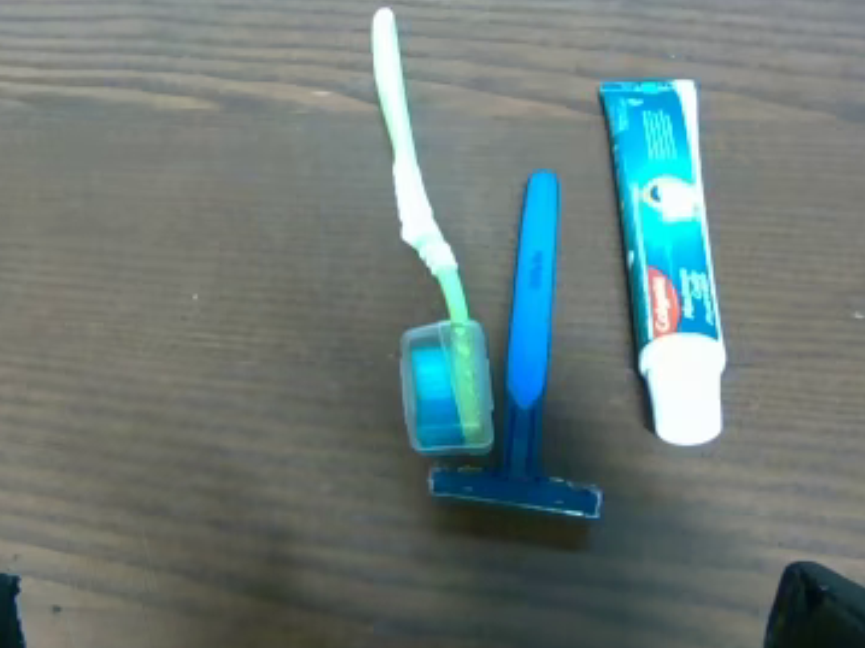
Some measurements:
(1) Suppose something hits the toothpaste tube seen at (663, 249) on the side next to the toothbrush seen at (413, 203). Does the toothpaste tube seen at (663, 249) move right or left in the image?
Solution: Right
(2) To get farther from the toothpaste tube seen at (663, 249), which way should the gripper slide sideways in the camera's view, left or right?
Solution: Left
(3) Judging by the camera image, is 'the gripper is not to the left of the blue razor seen at (528, 357)' false or true?
Solution: False
(4) With scissors working up from the picture's bottom, which of the blue razor seen at (528, 357) or the toothpaste tube seen at (663, 249) do they reach first?
Solution: The blue razor
